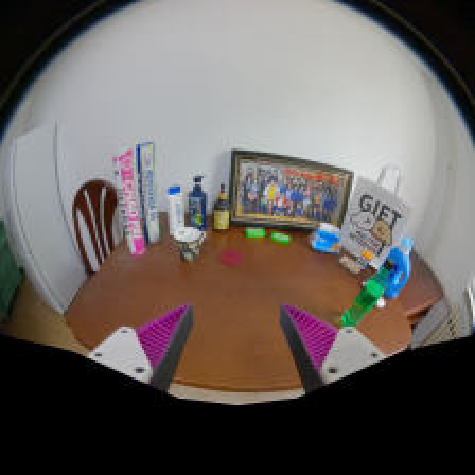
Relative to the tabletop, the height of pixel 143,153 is 0.369m.
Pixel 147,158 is 0.347m above the tabletop.
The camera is 0.437m above the tabletop.
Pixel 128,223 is 0.144m above the tabletop.
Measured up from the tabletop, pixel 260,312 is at 0.000m.
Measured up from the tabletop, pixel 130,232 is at 0.105m.
